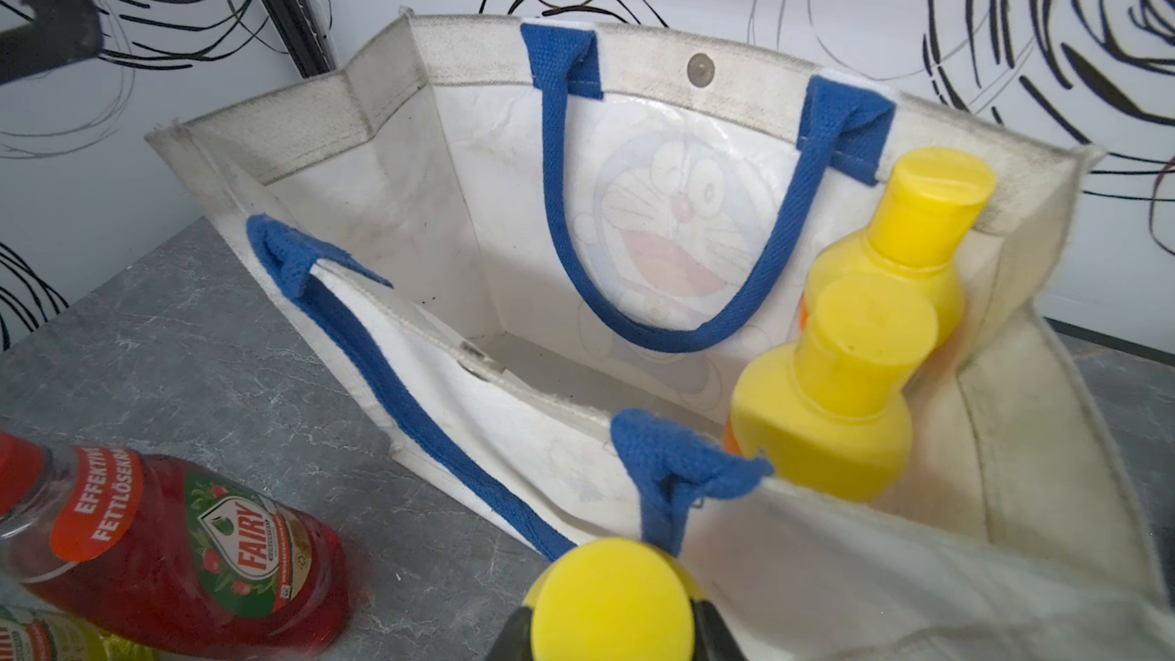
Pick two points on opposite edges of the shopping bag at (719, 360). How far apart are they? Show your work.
Real size ≈ 30.3 cm
Opposite edges: (198, 200), (1129, 486)
Apparent size = sqrt((1129 - 198)^2 + (486 - 200)^2) = 974 px
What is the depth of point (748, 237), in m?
0.25
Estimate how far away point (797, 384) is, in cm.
13.2
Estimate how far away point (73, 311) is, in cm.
47.4
